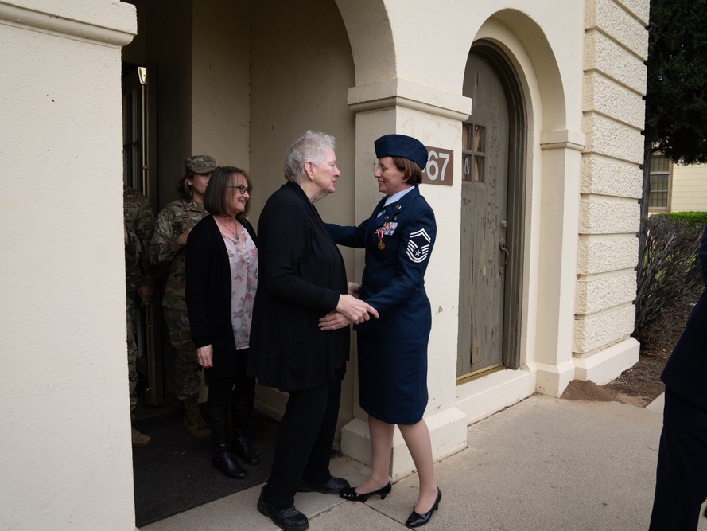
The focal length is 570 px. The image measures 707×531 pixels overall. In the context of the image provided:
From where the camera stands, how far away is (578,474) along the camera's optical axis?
11.1 ft

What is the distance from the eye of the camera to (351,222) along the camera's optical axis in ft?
11.3

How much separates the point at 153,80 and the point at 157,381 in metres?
2.15

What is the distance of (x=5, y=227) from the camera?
183 cm

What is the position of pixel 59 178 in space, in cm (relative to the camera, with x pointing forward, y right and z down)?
(193, -99, -29)

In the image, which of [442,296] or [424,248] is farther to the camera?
[442,296]

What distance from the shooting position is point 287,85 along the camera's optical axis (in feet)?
12.8

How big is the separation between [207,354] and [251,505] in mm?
800

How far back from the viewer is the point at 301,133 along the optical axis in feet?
12.4

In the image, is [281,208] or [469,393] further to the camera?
[469,393]

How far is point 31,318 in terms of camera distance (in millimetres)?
1895

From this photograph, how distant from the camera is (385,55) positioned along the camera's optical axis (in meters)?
3.12

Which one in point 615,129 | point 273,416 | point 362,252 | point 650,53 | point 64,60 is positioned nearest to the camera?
point 64,60

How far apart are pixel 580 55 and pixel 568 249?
1.69 m

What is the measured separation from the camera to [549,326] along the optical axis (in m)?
4.86

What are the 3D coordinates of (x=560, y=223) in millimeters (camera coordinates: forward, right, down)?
(4765, 1752, -357)

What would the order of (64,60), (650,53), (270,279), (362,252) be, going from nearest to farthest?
(64,60) < (270,279) < (362,252) < (650,53)

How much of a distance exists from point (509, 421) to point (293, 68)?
2966mm

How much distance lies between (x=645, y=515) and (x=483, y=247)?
2203mm

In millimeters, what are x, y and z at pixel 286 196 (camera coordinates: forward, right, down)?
(2586, -303, -315)

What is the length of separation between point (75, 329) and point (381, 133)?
74.5 inches

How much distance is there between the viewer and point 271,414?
416cm

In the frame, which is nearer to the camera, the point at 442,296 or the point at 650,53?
the point at 442,296
